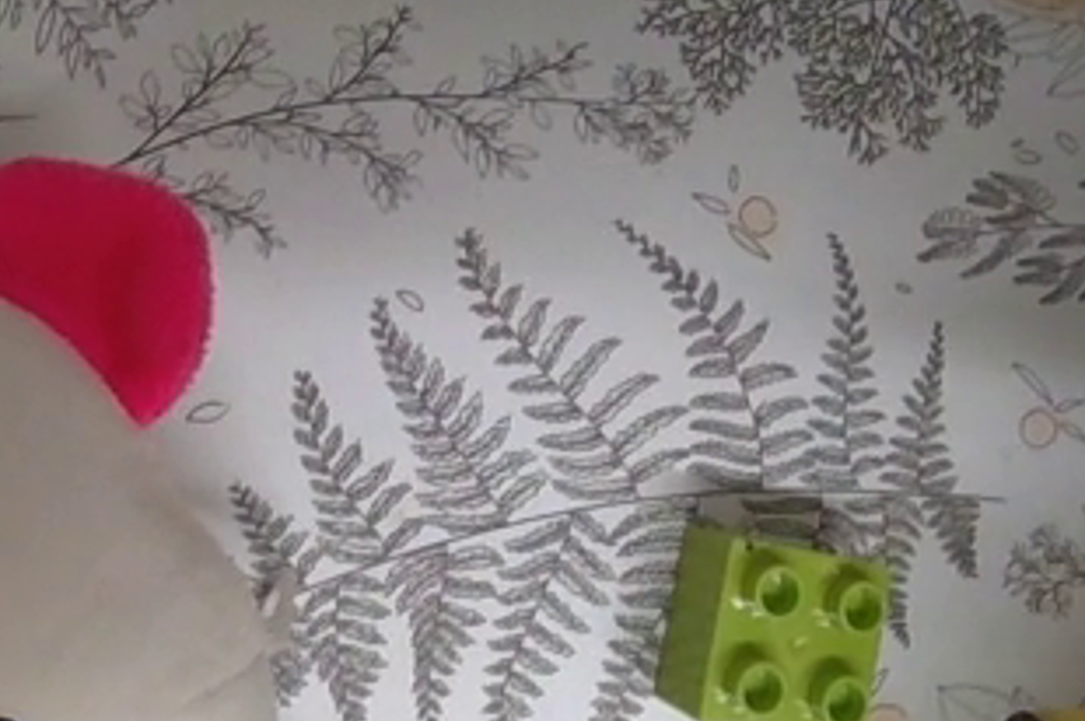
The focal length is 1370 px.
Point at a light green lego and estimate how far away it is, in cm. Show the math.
Location: (775, 624)
Edges: (668, 618), (878, 660)
Span in pixels = √((878 - 668)² + (660 - 618)²) = 214 px
Real span ≈ 3.6 cm
Distance = focal length · real span / span in pixels = 1370 · 3.6 / 214 = 23.0 cm
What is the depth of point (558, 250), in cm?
24.3
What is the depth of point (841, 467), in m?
0.256
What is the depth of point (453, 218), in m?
0.238
